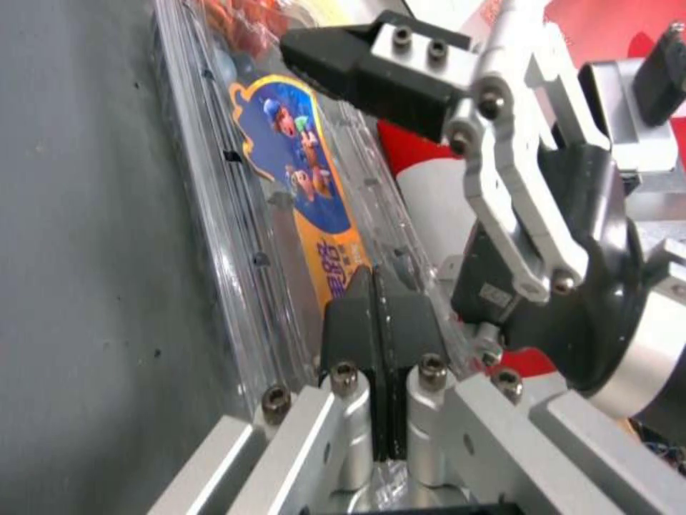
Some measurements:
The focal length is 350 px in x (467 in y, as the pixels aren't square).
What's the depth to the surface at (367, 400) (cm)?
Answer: about 8.5 cm
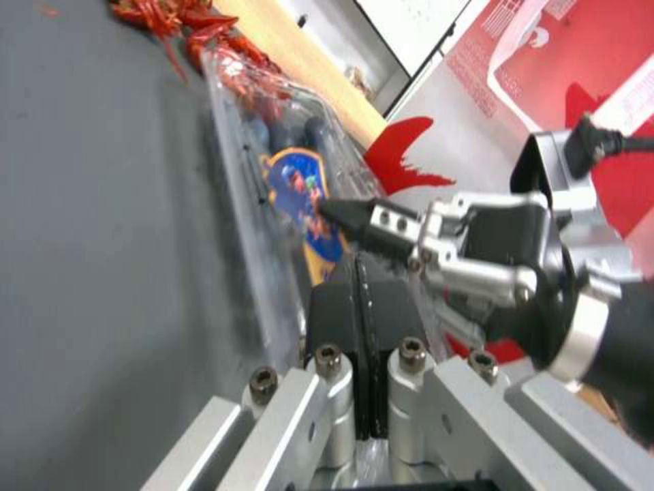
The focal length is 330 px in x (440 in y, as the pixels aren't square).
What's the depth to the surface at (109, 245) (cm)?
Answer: about 13.1 cm
